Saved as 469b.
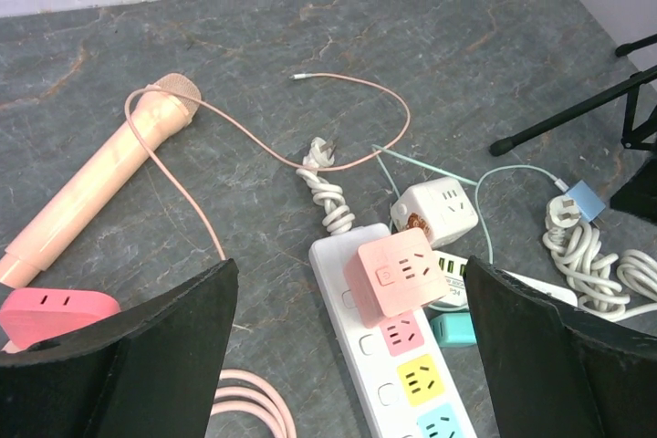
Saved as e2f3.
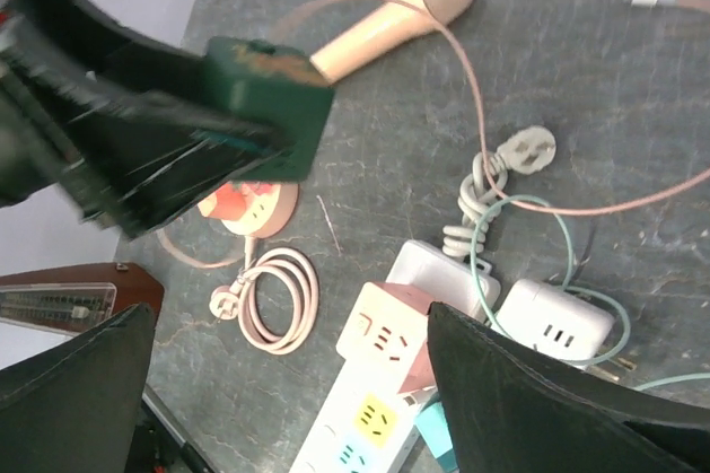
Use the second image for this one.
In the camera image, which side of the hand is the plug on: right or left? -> right
